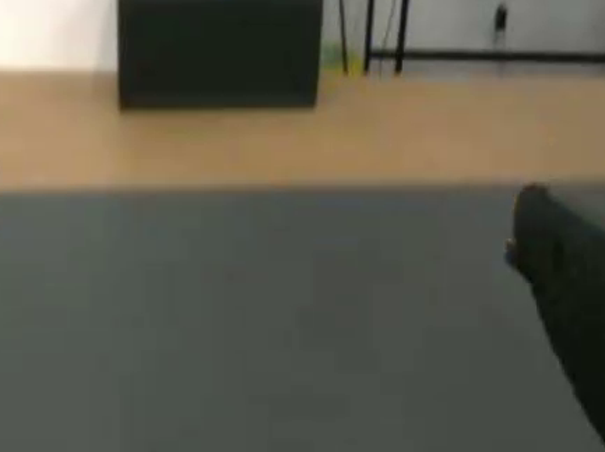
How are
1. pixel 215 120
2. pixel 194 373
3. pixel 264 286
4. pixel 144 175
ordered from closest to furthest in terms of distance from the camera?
pixel 194 373, pixel 264 286, pixel 144 175, pixel 215 120

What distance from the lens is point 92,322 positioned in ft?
1.197

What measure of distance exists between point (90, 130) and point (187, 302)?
0.261 m

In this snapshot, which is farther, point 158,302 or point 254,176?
point 254,176

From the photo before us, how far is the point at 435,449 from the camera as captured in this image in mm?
338

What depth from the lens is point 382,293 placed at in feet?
1.414

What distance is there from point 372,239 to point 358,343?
10.3 cm

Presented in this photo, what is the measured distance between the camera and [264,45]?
66.4cm

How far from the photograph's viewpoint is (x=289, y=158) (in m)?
0.587

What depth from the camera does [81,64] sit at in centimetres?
75.4

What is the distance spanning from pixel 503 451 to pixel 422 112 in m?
0.409

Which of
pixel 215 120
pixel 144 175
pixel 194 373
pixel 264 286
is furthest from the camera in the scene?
pixel 215 120

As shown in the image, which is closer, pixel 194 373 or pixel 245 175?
pixel 194 373

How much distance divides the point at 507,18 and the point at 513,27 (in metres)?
0.046

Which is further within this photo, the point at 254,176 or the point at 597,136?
the point at 597,136

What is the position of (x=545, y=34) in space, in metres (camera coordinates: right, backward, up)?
(1.160, -3.480, 0.702)

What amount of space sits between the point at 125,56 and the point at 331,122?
20.5 centimetres

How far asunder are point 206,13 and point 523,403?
40.2 cm

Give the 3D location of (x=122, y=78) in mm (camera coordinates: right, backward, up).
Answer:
(-174, -644, 108)

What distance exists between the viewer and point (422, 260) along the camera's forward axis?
47.1 cm

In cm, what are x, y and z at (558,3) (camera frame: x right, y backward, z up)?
(120.5, -344.1, 80.3)

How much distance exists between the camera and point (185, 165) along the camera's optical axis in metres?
0.557

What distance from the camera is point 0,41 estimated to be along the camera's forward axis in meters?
0.725
